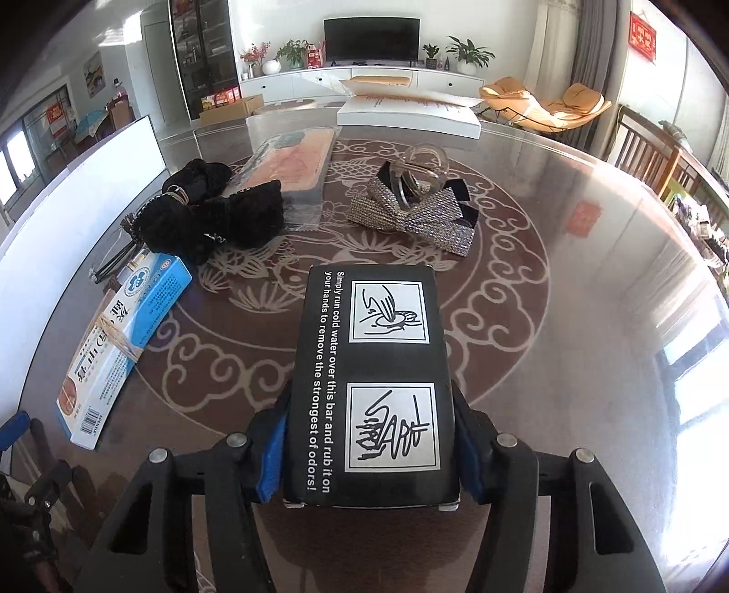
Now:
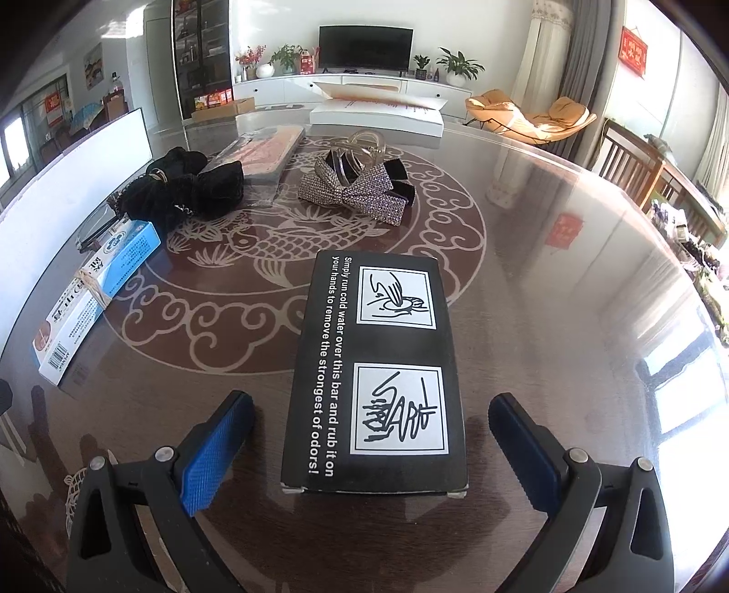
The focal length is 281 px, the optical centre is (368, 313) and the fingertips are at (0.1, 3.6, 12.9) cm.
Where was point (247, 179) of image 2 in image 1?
[286, 198]
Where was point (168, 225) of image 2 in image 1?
[198, 257]
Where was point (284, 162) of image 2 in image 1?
[323, 174]
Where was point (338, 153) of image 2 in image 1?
[397, 173]
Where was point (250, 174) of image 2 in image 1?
[288, 190]
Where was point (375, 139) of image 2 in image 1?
[436, 156]
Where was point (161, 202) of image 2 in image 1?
[189, 233]
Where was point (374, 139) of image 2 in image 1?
[434, 156]
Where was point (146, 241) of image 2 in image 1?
[175, 279]
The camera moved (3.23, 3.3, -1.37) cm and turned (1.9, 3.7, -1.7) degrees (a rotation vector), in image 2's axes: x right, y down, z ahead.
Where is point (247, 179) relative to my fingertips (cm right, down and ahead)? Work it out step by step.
Match in image 1: (286, 198)
Lens distortion: too large to triangulate
Estimated depth ≈ 21.7 cm
Right of the camera ≈ -11.0 cm
Down from the camera ≈ -12.1 cm
From the fingertips = (right, down, depth) - fingertips = (-11.0, -12.1, 21.7) - (0.1, 3.6, 12.9) = (-11.1, -15.7, 8.8) cm
Is that point where the fingertips would close? no
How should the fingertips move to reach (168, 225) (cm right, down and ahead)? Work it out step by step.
Match in image 1: (198, 257)
Lens distortion: too large to triangulate
Estimated depth ≈ 16.9 cm
Right of the camera ≈ -15.5 cm
Down from the camera ≈ -6.8 cm
From the fingertips = (right, down, depth) - fingertips = (-15.5, -6.8, 16.9) - (0.1, 3.6, 12.9) = (-15.6, -10.4, 4.0) cm
Is that point where the fingertips would close? no
